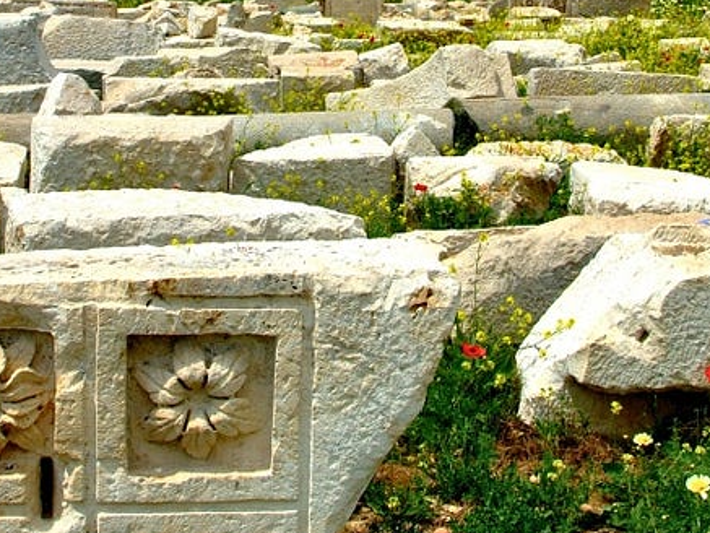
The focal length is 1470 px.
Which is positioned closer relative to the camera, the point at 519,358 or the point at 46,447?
the point at 46,447

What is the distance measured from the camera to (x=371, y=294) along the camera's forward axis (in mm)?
3236

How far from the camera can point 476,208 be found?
690 cm

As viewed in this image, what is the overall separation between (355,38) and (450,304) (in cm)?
1057

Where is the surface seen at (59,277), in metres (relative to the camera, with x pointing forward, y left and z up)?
(3.26, 0.65, -0.02)

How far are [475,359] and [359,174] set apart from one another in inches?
88.5

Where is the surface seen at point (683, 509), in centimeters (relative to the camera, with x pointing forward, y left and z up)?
(409, -92, -68)

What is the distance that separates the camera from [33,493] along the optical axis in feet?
11.1

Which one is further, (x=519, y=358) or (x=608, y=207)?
(x=608, y=207)

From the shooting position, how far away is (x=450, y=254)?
559 cm

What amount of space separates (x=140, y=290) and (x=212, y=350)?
0.21m

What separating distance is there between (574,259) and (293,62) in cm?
568

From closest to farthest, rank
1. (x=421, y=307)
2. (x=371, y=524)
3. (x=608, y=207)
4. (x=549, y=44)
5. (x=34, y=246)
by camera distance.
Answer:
(x=421, y=307) < (x=371, y=524) < (x=34, y=246) < (x=608, y=207) < (x=549, y=44)

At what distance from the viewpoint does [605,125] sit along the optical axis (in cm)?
892

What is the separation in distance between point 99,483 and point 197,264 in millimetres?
537

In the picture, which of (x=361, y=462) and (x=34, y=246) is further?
(x=34, y=246)

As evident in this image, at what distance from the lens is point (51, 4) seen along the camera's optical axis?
1364 centimetres

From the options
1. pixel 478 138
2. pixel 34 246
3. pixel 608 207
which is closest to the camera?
pixel 34 246

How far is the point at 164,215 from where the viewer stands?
202 inches

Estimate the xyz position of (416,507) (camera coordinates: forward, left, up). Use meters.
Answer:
(4.12, -0.17, -0.67)

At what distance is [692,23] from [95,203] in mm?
10503

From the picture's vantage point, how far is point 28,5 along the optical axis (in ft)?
44.6

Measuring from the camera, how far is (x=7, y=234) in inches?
205
